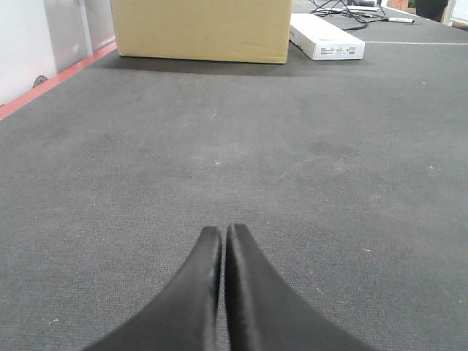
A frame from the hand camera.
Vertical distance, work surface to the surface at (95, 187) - 0 mm
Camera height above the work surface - 236 mm
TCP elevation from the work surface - 151 mm
